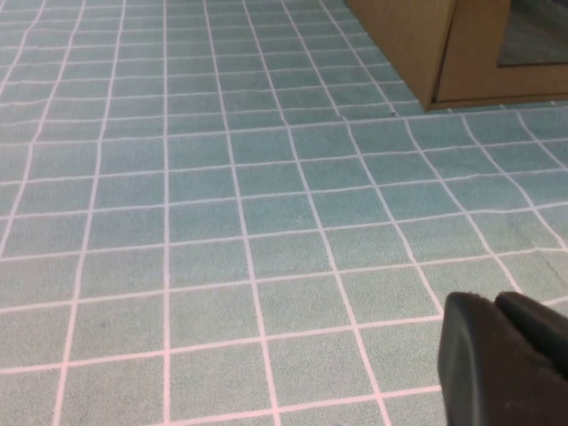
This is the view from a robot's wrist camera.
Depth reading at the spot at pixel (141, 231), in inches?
13.1 inches

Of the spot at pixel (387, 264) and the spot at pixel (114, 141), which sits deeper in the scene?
The spot at pixel (114, 141)

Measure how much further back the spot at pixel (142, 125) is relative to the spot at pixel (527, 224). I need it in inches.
3.3 inches

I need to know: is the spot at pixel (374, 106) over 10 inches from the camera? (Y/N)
Y

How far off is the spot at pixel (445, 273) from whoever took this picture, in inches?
12.3 inches

